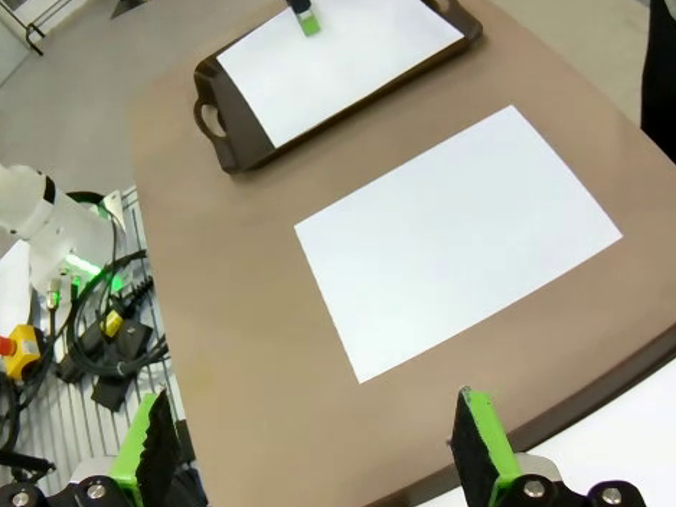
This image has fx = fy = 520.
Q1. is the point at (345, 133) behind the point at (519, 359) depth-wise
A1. Yes.

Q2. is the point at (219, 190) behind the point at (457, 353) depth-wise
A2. Yes.

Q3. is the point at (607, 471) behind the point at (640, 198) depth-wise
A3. No.

